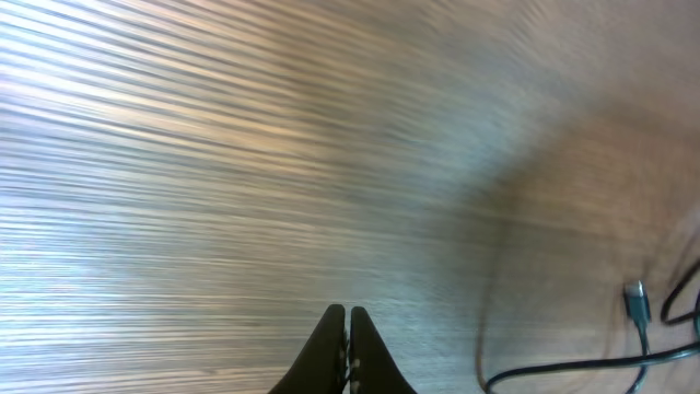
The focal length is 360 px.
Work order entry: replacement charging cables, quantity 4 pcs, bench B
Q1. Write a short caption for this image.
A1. Gripper tips above a wood-grain surface with a black cable

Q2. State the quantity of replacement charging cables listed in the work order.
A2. 4 pcs

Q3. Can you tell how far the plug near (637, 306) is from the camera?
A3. 8.5 inches.

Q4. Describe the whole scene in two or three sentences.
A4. A brown and grey surface with a streaky, wood-like grain fills most of the view, with light reflecting off the left side. A black cable with a small connector lies at the lower right. Two dark, pointed gripper tips poke in at the bottom edge.

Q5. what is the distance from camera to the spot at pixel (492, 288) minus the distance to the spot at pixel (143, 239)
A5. 2.3 inches.

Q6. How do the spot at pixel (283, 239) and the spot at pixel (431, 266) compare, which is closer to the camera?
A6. The spot at pixel (283, 239).

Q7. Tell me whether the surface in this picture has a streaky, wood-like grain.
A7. Yes, it does.

